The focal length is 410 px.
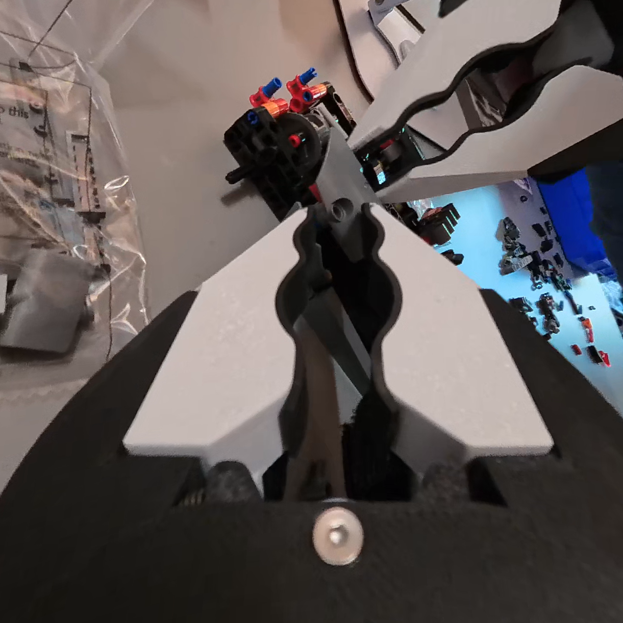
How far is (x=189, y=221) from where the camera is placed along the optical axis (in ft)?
0.513

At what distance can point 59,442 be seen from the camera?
0.230 ft

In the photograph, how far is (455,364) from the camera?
0.251 feet

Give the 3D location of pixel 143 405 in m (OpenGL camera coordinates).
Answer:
(-0.028, -0.015, -0.074)

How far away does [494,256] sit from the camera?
392mm

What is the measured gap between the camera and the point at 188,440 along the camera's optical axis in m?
0.069

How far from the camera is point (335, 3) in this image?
303mm

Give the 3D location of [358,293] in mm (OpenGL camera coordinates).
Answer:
(22, 10, -185)

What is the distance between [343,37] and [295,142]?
19.1 cm

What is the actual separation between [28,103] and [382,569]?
144 mm

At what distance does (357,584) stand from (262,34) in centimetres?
25.7

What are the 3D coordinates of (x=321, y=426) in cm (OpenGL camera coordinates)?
(0.5, -4.5, -17.7)

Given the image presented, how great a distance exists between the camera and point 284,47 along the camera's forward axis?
0.759ft

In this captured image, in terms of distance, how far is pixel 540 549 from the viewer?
0.051 metres

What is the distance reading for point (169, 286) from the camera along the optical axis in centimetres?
14.5
